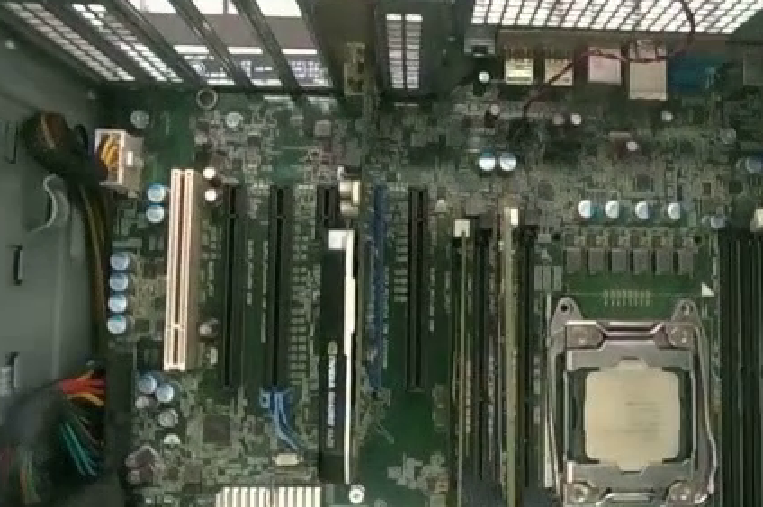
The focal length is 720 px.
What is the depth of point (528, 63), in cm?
31.7
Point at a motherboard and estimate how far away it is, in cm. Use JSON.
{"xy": [488, 315], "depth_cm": 32.1}
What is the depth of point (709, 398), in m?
0.327
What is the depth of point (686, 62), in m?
0.323
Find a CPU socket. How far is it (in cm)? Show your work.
Location: (632, 437)
Endpoints: (553, 410), (708, 412)
Span in pixels = √((708 - 553)² + (412 - 410)²) = 155 px
Actual span ≈ 7.1 cm
Distance = focal length × actual span / span in pixels = 720 × 7.1 / 155 = 33.0 cm
